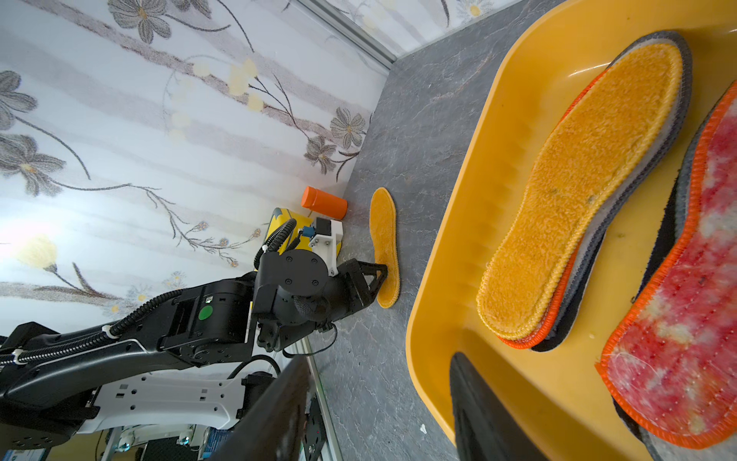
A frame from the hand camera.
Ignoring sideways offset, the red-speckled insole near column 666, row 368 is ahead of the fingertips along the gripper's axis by 0.04 meters.
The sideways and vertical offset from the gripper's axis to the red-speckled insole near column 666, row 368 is 0.17 meters to the right and 0.05 meters down.
